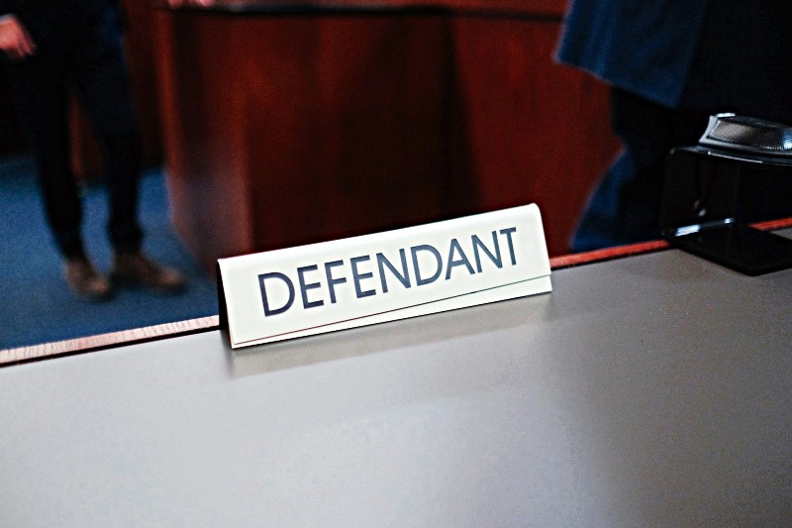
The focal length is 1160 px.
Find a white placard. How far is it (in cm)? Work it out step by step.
Pixel: (384, 275)
Edge pixels: (221, 305), (544, 246)
Span in the image = sqrt((544 - 221)^2 + (305 - 246)^2) = 328 px
True span ≈ 24.0 cm
Depth = focal length * true span / span in the image = 1160 * 24.0 / 328 = 84.9 cm
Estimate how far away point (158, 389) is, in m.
0.790
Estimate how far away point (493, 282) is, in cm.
86.5
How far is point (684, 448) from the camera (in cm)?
75.6
